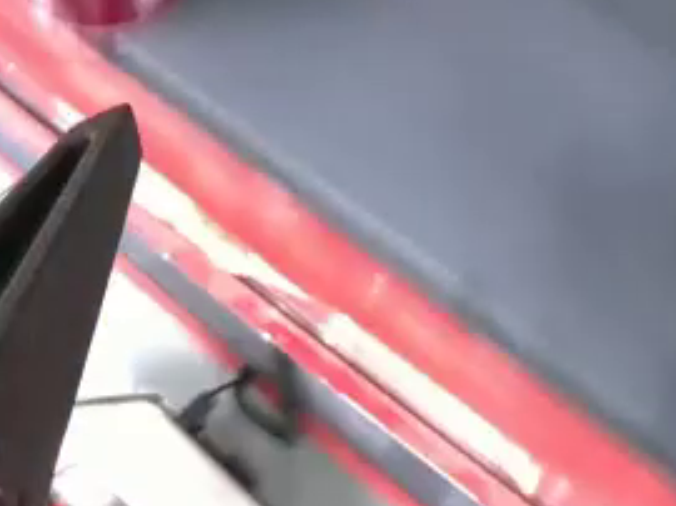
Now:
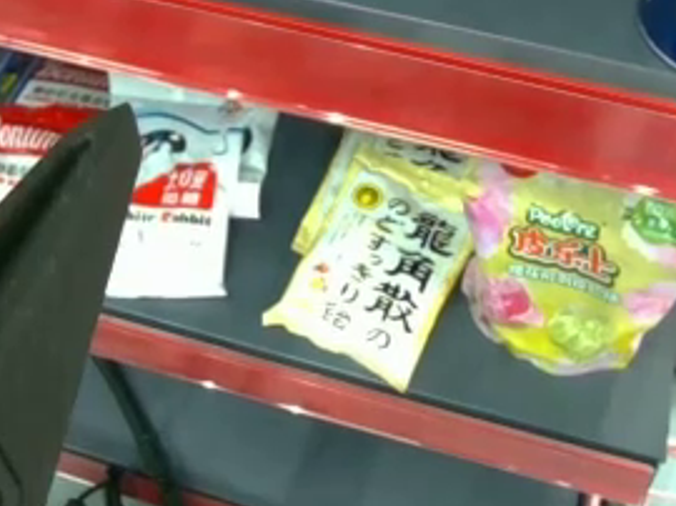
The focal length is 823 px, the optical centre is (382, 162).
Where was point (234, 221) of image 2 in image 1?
hidden
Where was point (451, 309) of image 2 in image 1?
hidden
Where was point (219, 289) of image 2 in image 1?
hidden
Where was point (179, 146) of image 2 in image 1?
hidden
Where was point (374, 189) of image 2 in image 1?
hidden
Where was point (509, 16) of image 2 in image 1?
out of view
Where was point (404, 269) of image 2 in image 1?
hidden
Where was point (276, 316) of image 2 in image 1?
hidden
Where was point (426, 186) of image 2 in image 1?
hidden
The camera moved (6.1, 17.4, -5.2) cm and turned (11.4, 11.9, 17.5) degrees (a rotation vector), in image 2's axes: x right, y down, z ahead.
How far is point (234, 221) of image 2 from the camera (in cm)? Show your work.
Same point in image 1: hidden, so can't triangulate
Depth by eye ≈ 74.7 cm
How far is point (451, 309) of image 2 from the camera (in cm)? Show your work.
Same point in image 1: hidden, so can't triangulate
Depth by eye ≈ 70.3 cm
